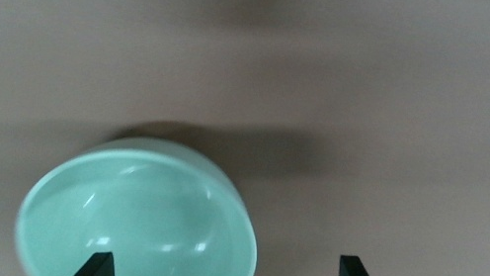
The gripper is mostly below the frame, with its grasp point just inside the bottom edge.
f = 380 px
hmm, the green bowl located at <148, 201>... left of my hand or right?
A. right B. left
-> B. left
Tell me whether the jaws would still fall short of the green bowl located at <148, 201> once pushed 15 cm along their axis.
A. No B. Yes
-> A. No
